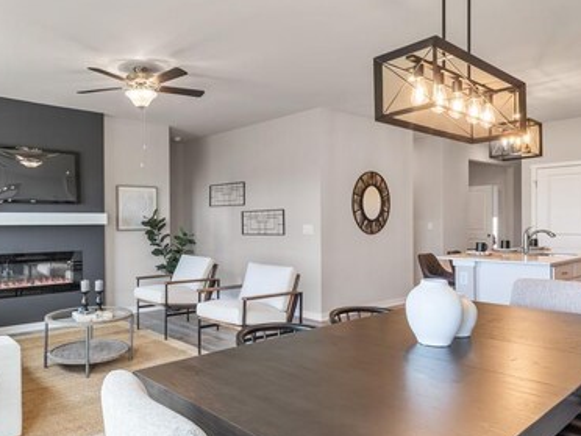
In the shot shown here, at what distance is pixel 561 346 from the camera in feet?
6.22

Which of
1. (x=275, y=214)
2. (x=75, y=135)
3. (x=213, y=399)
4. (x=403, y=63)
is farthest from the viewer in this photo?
(x=275, y=214)

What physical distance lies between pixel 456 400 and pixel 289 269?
3.23 metres

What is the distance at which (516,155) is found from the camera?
4.51m

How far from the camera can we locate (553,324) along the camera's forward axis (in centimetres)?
231

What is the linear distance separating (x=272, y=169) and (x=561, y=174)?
4007 mm

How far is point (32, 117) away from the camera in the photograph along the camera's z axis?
5.02m

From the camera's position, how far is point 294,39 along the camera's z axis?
3654 mm

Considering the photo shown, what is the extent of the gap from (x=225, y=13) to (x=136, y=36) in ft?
2.48

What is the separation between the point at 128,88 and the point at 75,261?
2598 millimetres

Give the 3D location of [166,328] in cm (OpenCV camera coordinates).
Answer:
(-129, 114, 467)

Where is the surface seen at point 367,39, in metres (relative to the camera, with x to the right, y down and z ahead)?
(0.56, -1.35, 3.71)

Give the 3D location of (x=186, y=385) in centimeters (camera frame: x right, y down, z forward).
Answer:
(-31, 49, 135)

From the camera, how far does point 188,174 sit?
7.78 m

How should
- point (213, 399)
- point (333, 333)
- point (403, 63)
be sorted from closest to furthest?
point (213, 399) < point (333, 333) < point (403, 63)

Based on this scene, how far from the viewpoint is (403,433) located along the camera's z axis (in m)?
1.07

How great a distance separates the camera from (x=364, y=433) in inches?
41.8

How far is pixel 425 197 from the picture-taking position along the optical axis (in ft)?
26.8

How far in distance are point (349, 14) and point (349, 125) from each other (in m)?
3.05

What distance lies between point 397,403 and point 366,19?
2.78 m

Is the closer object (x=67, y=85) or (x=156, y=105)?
(x=67, y=85)

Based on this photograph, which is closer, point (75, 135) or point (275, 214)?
point (75, 135)

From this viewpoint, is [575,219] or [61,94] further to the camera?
[575,219]
